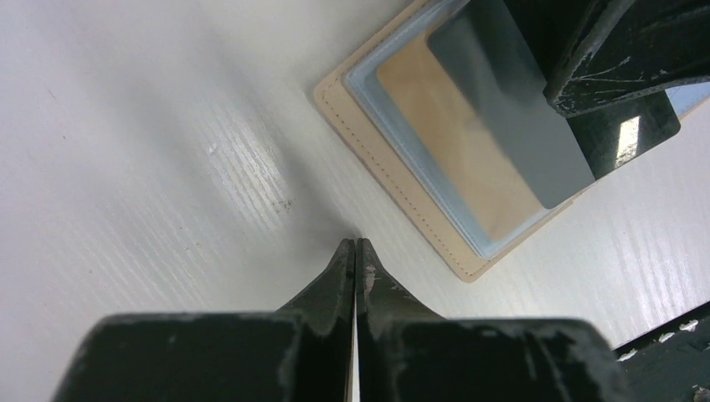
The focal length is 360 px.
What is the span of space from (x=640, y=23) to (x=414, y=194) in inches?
3.32

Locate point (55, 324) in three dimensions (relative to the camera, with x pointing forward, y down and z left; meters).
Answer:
(0.148, 0.050, 0.126)

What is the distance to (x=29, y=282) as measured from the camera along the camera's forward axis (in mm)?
143

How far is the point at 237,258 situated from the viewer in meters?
0.15

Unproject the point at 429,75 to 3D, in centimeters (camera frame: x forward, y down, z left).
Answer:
(12.7, -4.4, -2.4)

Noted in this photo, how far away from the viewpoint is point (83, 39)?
0.12 m

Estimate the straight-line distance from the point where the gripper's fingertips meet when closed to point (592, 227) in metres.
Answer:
0.10

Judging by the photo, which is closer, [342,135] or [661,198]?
[342,135]

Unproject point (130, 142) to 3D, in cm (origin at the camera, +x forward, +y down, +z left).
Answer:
(13.3, -2.2, 8.6)

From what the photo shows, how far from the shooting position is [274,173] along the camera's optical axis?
0.14 m

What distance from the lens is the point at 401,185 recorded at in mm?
142

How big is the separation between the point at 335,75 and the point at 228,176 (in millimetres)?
56

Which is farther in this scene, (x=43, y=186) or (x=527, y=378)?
(x=43, y=186)

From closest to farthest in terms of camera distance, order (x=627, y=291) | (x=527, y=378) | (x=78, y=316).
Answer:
(x=527, y=378), (x=78, y=316), (x=627, y=291)

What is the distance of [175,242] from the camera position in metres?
0.14

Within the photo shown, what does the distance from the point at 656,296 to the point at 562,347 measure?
0.621 ft

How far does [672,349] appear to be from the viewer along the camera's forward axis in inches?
7.02

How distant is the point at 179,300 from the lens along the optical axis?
0.15 m

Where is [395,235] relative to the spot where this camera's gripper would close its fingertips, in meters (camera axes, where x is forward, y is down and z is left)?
(0.002, -0.005, -0.016)

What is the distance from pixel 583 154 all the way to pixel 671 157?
0.177 ft

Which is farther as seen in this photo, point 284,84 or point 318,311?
point 284,84

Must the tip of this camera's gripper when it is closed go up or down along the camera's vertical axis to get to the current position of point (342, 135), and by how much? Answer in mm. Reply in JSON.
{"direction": "up", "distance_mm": 44}

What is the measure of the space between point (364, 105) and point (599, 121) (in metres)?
0.09

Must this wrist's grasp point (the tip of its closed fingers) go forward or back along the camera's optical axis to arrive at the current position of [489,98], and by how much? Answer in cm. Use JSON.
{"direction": "back", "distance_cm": 2.1}

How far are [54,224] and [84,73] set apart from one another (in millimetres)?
59

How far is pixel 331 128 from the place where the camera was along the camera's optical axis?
0.14 m

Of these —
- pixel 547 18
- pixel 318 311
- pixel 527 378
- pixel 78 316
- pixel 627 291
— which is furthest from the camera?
pixel 627 291
